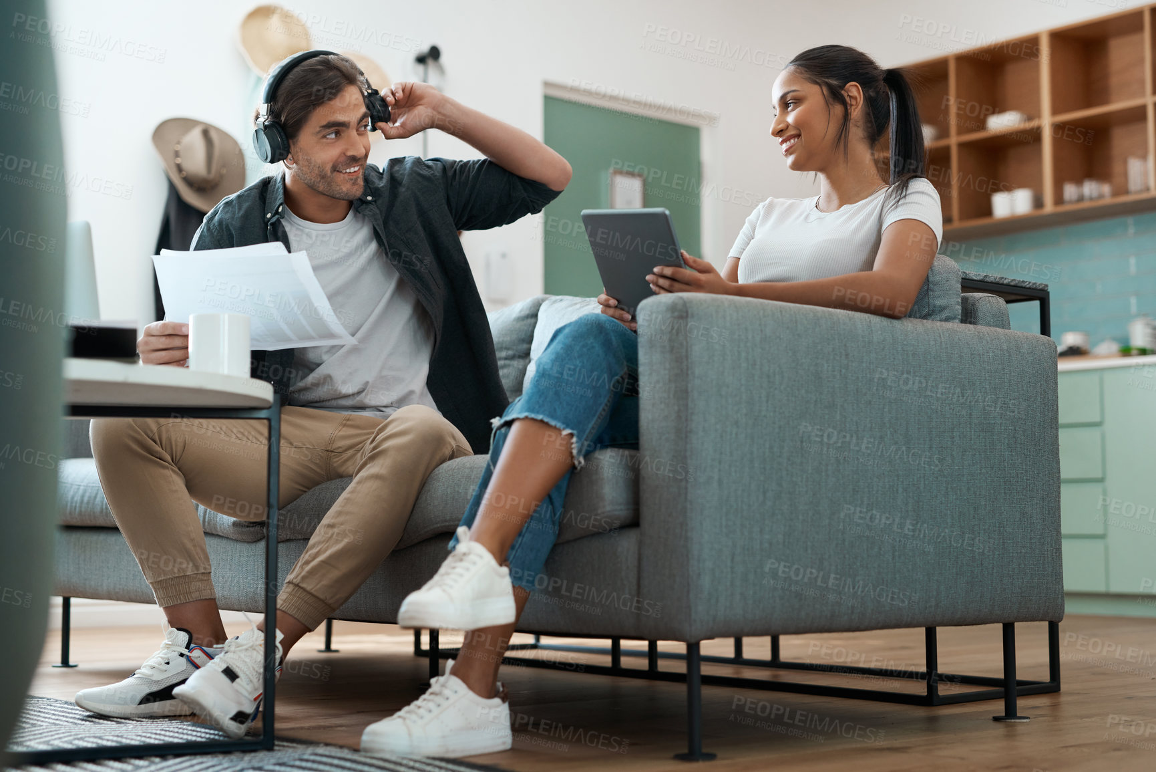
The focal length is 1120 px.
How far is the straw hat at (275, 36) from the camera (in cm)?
379.7
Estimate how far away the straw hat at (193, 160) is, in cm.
360.7
